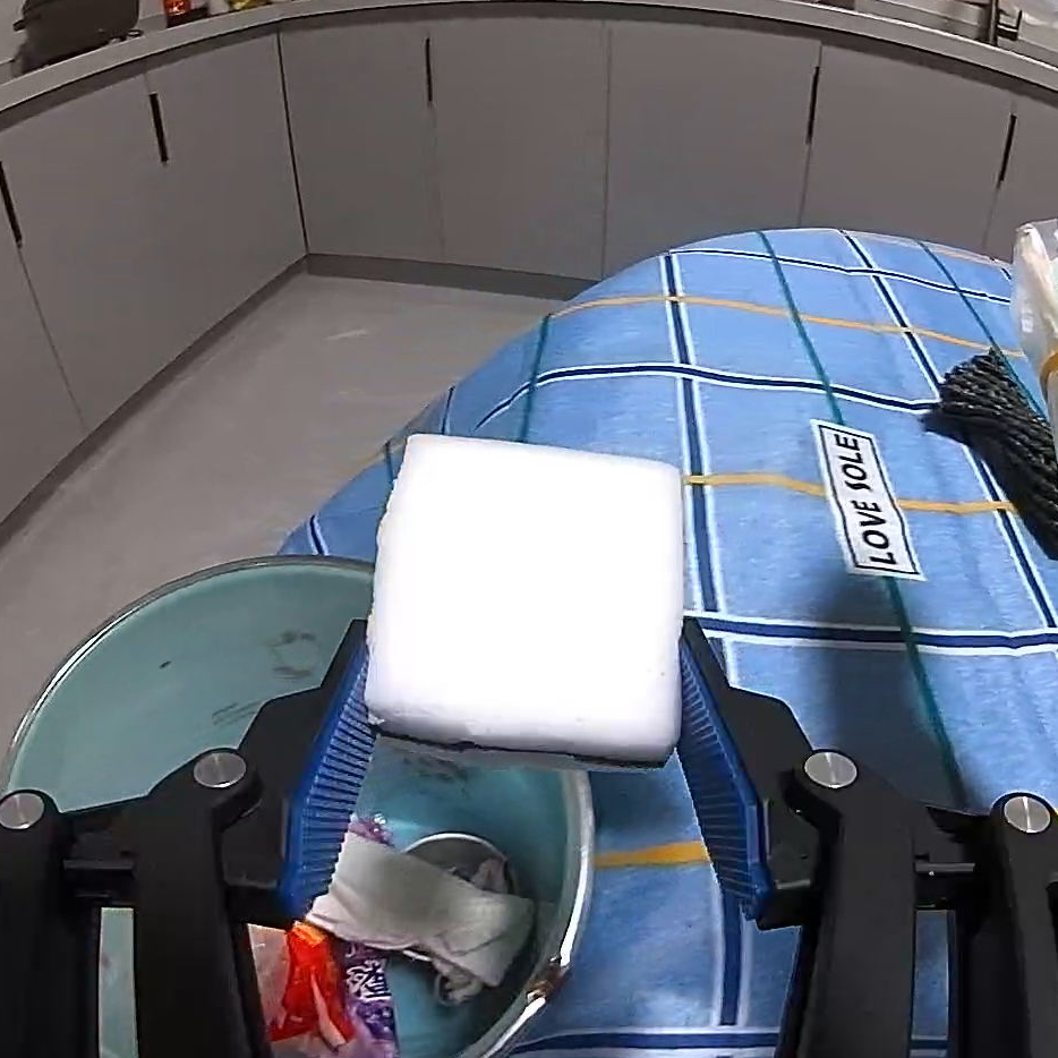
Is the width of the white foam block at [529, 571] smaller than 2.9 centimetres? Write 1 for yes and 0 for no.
0
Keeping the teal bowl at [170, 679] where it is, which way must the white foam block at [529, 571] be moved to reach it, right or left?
left
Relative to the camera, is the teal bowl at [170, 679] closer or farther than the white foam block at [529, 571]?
farther
